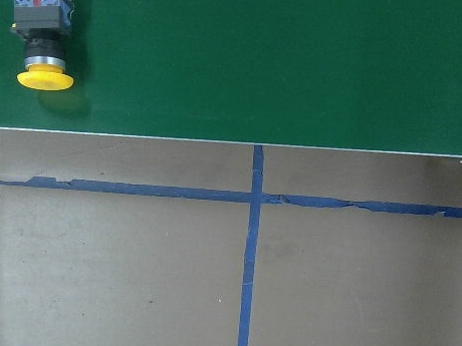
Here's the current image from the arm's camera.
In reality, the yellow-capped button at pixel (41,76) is 1.9 centimetres wide.
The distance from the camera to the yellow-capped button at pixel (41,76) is 33.9 centimetres.
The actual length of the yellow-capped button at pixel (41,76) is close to 3.7 centimetres.
